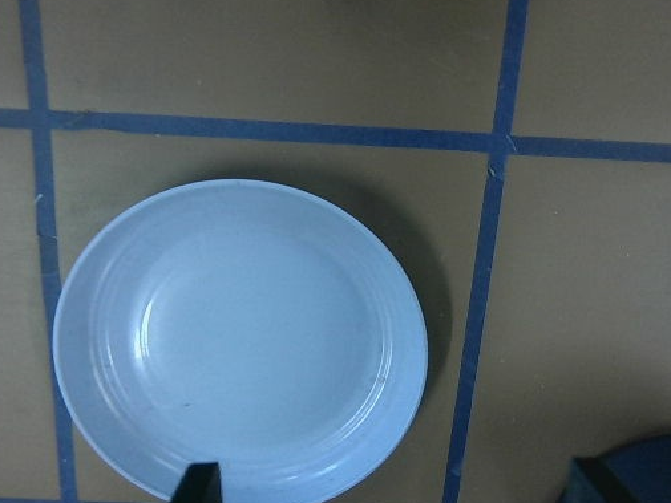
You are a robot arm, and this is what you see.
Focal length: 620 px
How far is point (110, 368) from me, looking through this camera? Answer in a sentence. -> Point (110, 368) lies at roughly 35.4 centimetres from the camera.
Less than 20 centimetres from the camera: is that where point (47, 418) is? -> no
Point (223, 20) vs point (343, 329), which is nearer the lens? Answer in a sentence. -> Looking at point (223, 20) and point (343, 329), the camera sits closer to point (223, 20).
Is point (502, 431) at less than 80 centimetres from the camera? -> yes
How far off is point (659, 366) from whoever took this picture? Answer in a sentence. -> In camera coordinates, point (659, 366) has a depth of 36.2 centimetres.
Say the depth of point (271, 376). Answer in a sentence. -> The distance from the camera to point (271, 376) is 36.0 centimetres.
